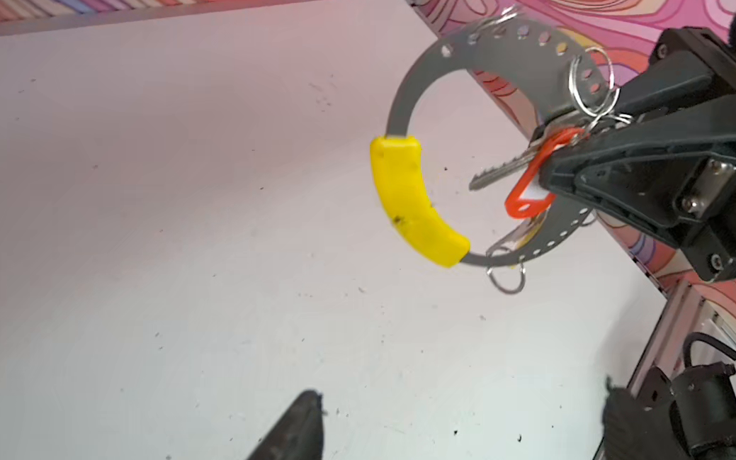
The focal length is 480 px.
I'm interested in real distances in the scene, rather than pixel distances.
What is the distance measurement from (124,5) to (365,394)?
53.2cm

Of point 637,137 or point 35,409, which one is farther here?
point 35,409

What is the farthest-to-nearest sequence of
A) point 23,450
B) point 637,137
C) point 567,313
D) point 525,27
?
1. point 567,313
2. point 23,450
3. point 637,137
4. point 525,27

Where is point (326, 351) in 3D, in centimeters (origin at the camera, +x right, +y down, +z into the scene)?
(-3.4, 10.5, 50.0)

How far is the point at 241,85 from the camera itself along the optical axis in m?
0.627

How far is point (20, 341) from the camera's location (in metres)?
0.433

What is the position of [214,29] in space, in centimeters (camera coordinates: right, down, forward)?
(-20.0, -25.4, 65.7)

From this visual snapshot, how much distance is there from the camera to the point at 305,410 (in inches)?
3.74

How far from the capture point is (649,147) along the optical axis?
156 mm

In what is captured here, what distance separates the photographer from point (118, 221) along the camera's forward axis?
49.8 centimetres

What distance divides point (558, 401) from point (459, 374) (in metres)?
0.131

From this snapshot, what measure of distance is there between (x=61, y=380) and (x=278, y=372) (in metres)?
0.154

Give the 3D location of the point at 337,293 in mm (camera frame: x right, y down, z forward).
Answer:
(-26, 58, 532)

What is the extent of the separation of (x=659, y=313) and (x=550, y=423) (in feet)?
0.952

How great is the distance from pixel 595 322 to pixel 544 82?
57.1 centimetres

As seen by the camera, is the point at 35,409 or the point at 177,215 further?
the point at 177,215

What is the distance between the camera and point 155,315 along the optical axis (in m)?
0.468

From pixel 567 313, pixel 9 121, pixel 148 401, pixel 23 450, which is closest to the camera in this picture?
pixel 23 450

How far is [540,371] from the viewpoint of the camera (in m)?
0.567

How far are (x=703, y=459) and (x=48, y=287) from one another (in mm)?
609

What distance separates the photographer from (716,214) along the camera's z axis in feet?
0.580

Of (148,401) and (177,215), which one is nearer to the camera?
(148,401)

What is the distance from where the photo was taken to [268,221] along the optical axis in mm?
546
